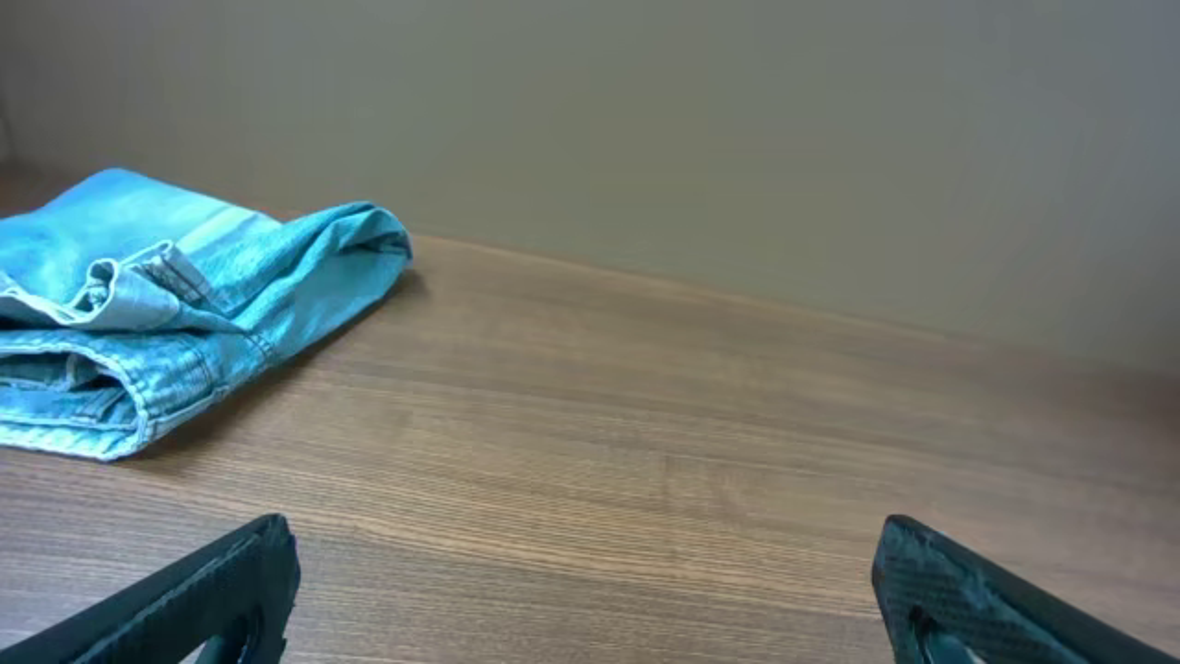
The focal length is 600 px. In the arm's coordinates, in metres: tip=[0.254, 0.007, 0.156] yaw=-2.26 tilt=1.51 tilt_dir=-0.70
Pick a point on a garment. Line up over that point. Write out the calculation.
Garment: pixel (170, 292)
Going straight down, the gripper lands: below the image
Error right in the image ≈ -0.202 m
Error up in the image ≈ 0.213 m
Image right, in the arm's axes = (cos(yaw), sin(yaw)) = (cos(-2.26), sin(-2.26)) = (-0.636, -0.772)
Image up, in the arm's axes = (-sin(yaw), cos(yaw)) = (0.772, -0.636)
Move = error right × image right + error up × image up = -0.202 × (-0.636, -0.772) + 0.213 × (0.772, -0.636) = (0.293, 0.020) m
Target = tip + move = (0.254, 0.007) + (0.293, 0.020) = (0.547, 0.027) m
Distance to move = √(0.293² + 0.020²) = 0.294 m
Lined up to begin with (within 0.02 m)? 0.294 ≥ 0.02, so no
